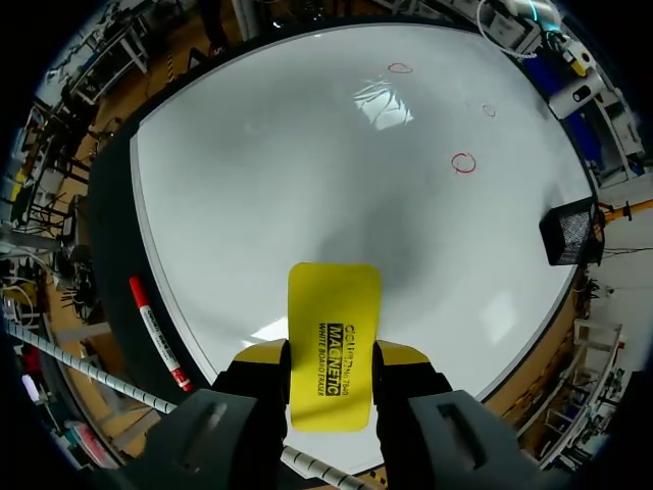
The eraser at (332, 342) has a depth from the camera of 9.7 cm.
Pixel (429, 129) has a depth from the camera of 20.0 cm.
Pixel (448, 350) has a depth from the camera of 18.0 cm.
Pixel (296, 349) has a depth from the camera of 9.7 cm.
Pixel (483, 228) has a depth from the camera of 19.2 cm.
